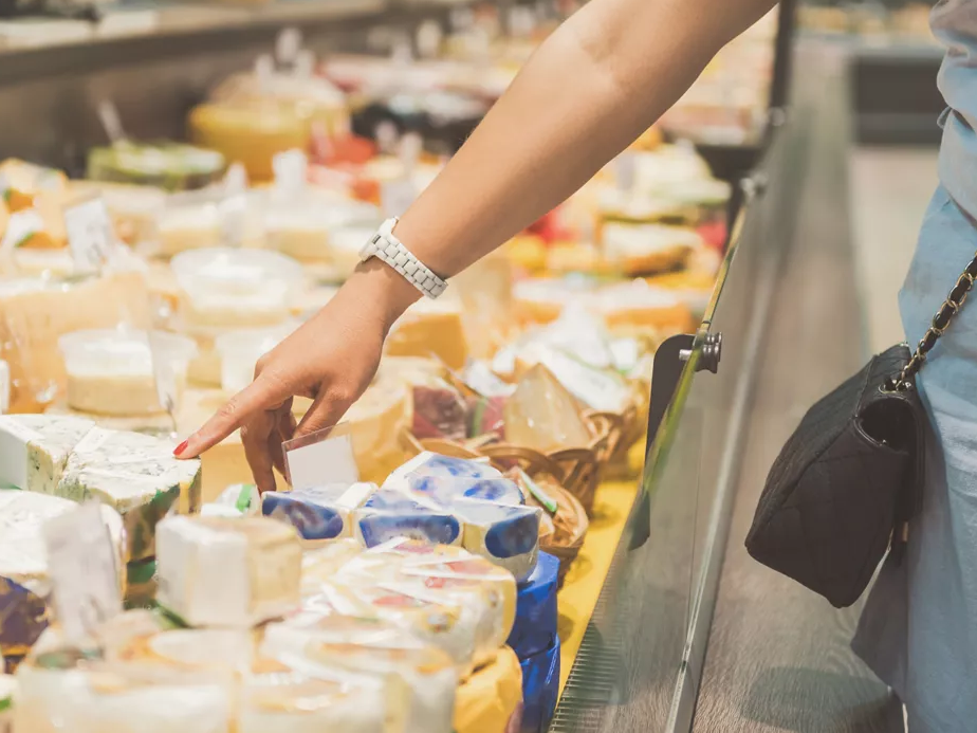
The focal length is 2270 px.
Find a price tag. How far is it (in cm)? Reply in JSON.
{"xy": [81, 572], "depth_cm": 121.5}
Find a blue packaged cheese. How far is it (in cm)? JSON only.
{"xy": [404, 520], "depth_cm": 141.5}
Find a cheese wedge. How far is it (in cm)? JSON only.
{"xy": [227, 569], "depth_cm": 122.6}
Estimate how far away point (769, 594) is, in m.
1.936
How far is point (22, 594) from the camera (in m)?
1.338
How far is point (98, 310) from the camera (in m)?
2.011
